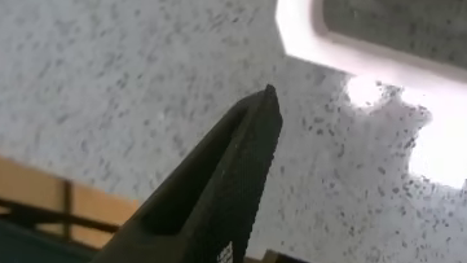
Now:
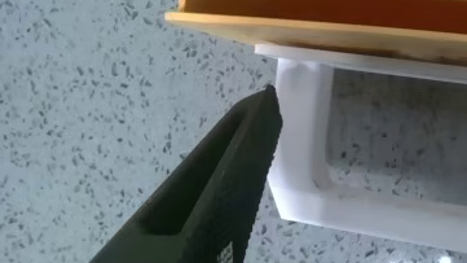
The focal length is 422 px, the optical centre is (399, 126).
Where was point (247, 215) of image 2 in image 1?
on the gripper
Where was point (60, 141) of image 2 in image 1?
out of view
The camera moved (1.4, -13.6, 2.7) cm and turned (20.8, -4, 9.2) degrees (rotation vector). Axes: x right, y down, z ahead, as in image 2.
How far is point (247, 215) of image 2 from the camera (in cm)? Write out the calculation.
In image 1: it moves with the camera, so can't triangulate
Depth by eye: about 9.9 cm
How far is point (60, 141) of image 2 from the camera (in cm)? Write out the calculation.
In image 1: out of view, so can't triangulate
Depth by eye: about 20.0 cm
